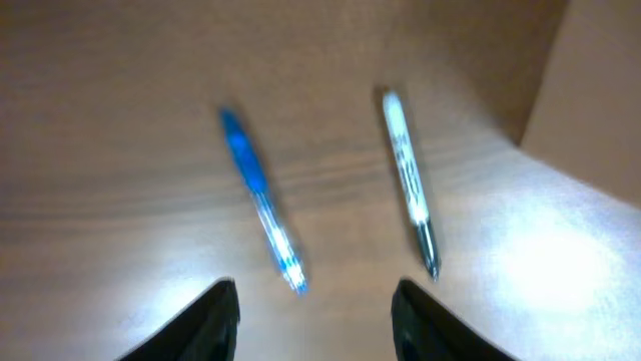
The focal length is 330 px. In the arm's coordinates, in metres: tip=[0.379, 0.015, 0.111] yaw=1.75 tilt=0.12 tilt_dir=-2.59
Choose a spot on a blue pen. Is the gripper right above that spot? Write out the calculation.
Blue pen: pixel (245, 159)
Spot straight below the gripper: (328, 171)
Gap right in the picture ≈ -0.051 m
Gap up in the picture ≈ 0.008 m
Picture right, in the arm's axes = (cos(yaw), sin(yaw)) = (cos(1.75), sin(1.75)) = (-0.178, 0.984)
Picture up, in the arm's axes = (-sin(yaw), cos(yaw)) = (-0.984, -0.178)
Move = gap right × picture right + gap up × picture up = -0.051 × (-0.178, 0.984) + 0.008 × (-0.984, -0.178) = (0.001, -0.052) m
Target = tip + move = (0.379, 0.015) + (0.001, -0.052) = (0.380, -0.037) m
Distance to move = √(0.001² + (-0.052)²) = 0.052 m
Lined up (within 0.02 m)? 0.052 ≥ 0.02, so no
